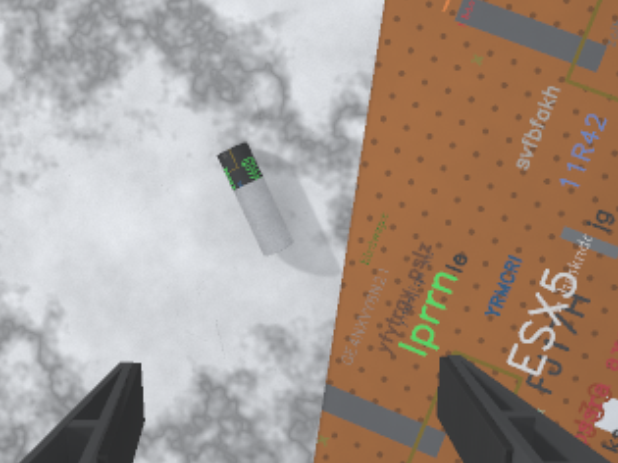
Left or right of the gripper: the point at (416,114)?
I'm going with right.
Is the gripper lined up with the point at (159,114) to within 4 cm?
no
Tell me the up/down offset of the point at (416,114) relative to the end effector's line of sight in the wrist image.
Offset is 5.0 cm up.
What's the distance between the gripper's fingertips and the battery?
Distance is 18.3 cm.
How much more must the gripper move forward for its fingers to be level with the point at (159,114)?
About 21.8 cm along the axis.
